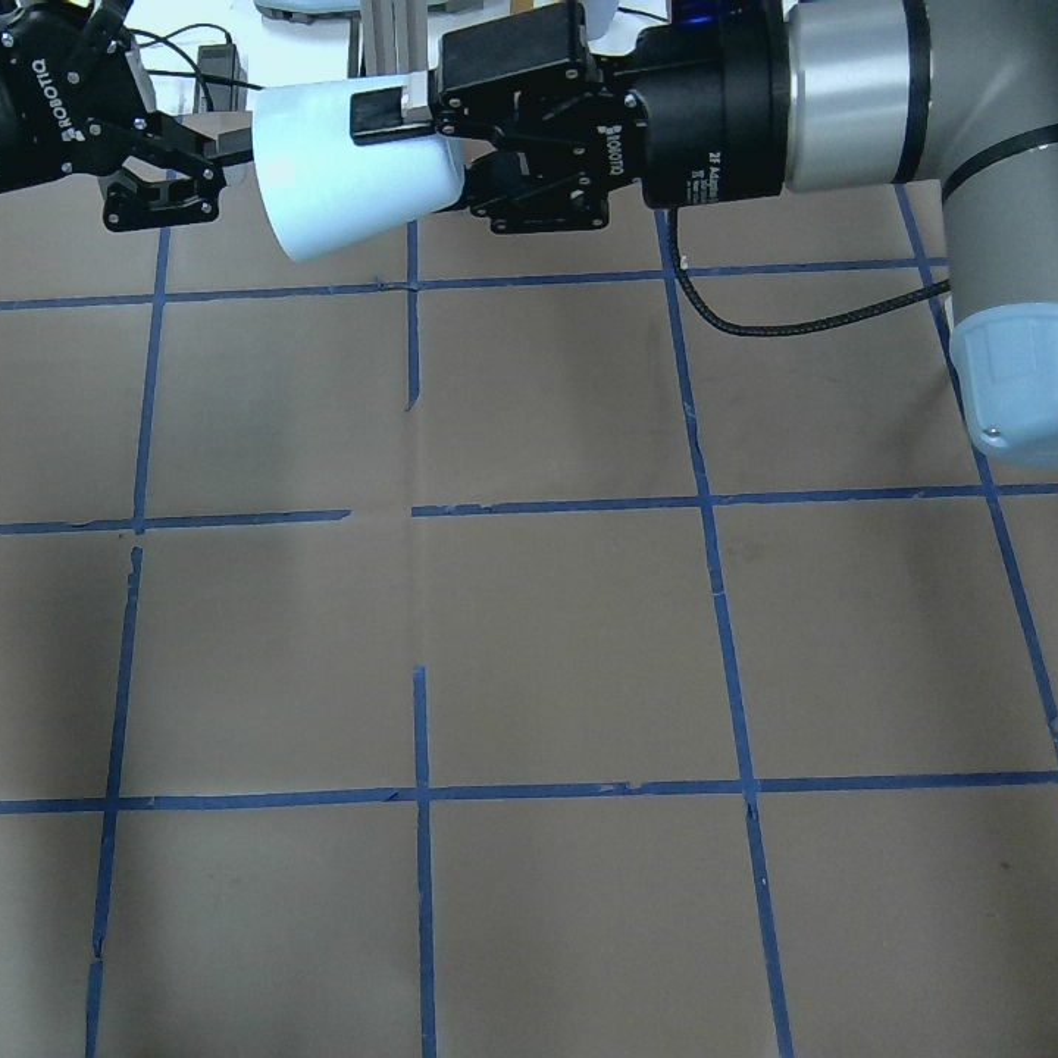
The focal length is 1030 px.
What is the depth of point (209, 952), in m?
0.748
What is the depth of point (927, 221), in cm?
98.3
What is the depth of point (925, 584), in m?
0.834
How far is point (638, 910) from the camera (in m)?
0.744
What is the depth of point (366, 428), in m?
0.921
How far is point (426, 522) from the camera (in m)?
0.882
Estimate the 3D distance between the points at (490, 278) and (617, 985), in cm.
62.2
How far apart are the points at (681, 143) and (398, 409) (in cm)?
53.0
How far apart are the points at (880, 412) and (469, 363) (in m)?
0.364
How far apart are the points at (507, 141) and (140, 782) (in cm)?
57.2
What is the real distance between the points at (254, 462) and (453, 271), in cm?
27.0
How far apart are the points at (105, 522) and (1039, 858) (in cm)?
77.8
